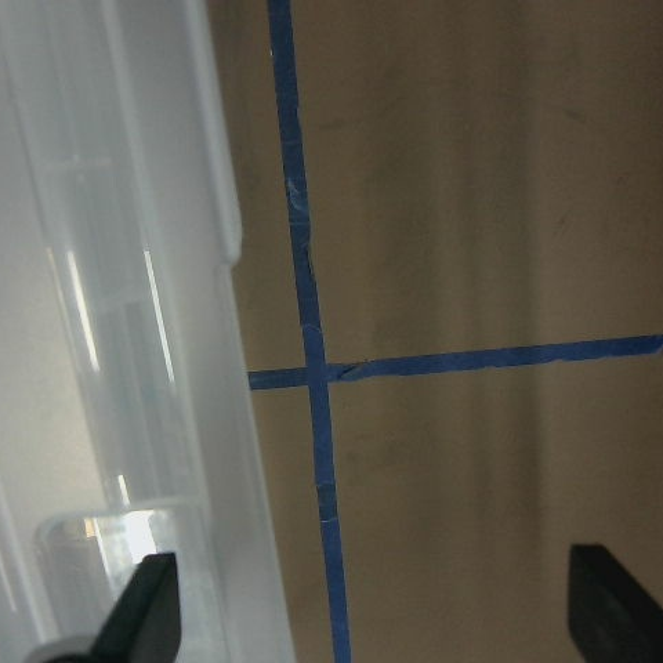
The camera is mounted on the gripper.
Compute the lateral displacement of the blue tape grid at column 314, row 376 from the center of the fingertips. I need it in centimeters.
1.6 cm to the left
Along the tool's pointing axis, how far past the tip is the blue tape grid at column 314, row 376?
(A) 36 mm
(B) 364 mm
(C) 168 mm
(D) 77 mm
(C)
